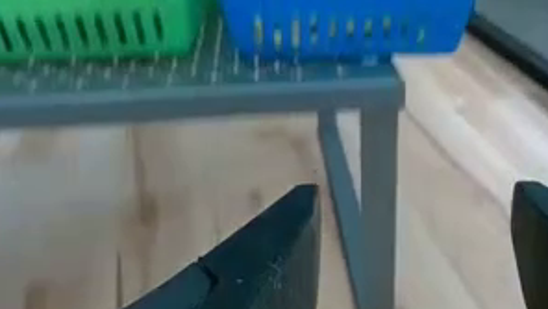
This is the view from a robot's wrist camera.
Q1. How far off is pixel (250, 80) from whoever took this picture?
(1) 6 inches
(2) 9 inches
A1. 2

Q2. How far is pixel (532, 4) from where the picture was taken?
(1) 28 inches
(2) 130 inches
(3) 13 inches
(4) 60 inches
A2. 2

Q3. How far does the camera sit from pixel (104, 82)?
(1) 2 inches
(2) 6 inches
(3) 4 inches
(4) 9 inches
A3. 4

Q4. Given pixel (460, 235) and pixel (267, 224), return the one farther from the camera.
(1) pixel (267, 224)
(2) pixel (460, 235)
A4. 2

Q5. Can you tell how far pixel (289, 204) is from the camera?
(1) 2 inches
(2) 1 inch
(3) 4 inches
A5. 3

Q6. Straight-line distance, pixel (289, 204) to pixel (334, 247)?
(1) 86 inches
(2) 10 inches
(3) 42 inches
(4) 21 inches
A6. 2

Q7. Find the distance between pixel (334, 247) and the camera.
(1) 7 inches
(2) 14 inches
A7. 2

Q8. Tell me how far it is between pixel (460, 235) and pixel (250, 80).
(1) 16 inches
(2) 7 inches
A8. 2

